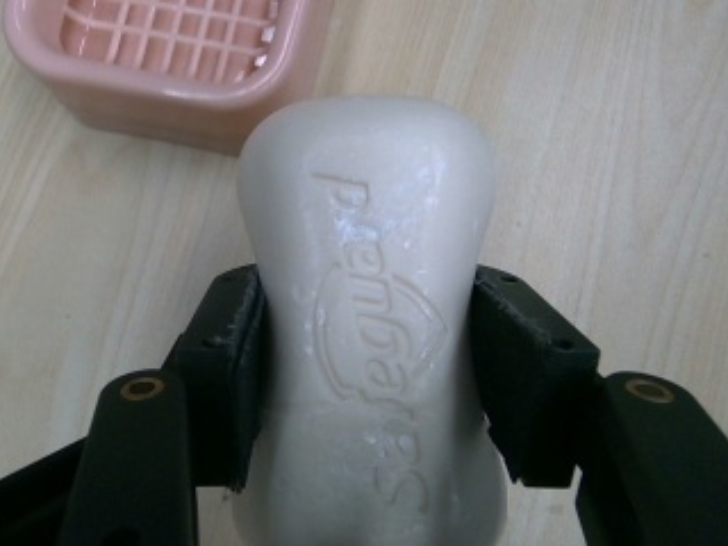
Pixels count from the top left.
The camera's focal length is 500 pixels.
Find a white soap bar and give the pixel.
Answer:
(x=374, y=331)
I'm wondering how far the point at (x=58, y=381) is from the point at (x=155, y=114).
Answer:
9 cm
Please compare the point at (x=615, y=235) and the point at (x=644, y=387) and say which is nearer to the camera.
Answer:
The point at (x=644, y=387)
